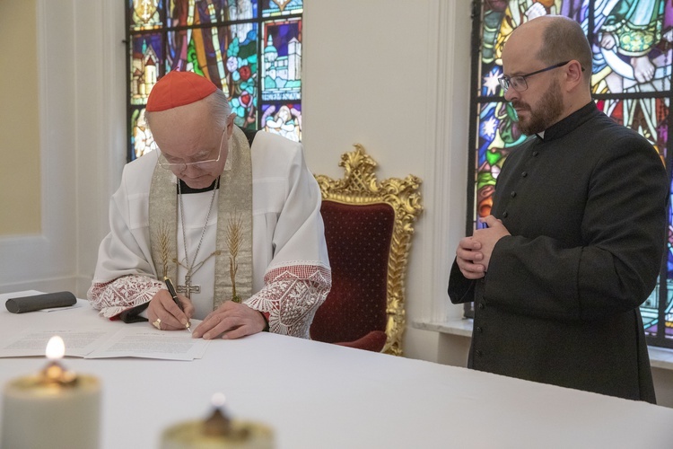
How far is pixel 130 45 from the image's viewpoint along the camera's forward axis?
20.6 feet

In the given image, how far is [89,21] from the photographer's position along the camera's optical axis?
6.19 meters

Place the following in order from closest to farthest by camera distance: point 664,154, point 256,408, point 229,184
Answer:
point 256,408 < point 229,184 < point 664,154

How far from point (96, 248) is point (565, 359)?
182 inches

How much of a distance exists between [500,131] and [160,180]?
2.24m

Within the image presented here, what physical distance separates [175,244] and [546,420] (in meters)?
1.88

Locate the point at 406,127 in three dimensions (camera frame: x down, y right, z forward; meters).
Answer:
(-0.59, 0.42, 4.67)

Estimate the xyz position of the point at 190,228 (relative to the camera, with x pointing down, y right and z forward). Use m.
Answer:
(0.02, -0.60, 3.18)

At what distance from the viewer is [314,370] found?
2123 mm

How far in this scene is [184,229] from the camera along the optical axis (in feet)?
10.4

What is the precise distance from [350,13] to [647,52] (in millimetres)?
1771

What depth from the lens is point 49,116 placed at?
6043 millimetres

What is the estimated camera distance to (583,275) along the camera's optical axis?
7.55 ft

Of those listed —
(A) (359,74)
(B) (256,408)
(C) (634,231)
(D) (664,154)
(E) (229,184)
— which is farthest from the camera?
(A) (359,74)

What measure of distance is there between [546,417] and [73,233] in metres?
5.29

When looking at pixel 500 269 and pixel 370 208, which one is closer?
pixel 500 269

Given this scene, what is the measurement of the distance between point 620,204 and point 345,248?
2.38 m

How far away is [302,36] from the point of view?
16.7ft

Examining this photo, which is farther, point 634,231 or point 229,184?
point 229,184

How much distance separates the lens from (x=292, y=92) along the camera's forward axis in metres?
5.45

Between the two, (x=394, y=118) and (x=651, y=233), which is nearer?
(x=651, y=233)

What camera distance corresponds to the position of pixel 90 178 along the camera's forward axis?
623 cm

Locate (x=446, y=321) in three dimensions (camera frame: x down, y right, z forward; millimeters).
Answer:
(581, 662, 4660)
